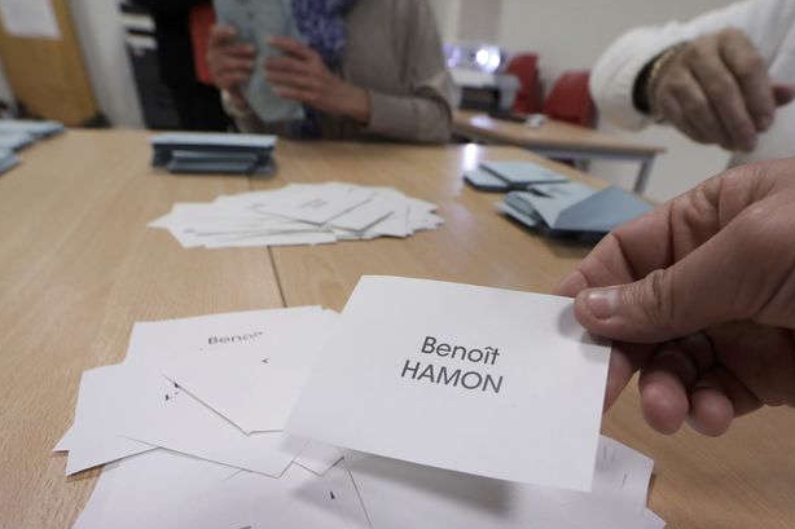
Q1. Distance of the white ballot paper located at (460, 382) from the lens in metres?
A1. 0.273 m.

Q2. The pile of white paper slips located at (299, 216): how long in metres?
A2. 0.296 m.

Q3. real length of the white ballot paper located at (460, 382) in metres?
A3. 0.150 m.

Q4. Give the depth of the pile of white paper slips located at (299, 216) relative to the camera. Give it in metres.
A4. 0.538 m.

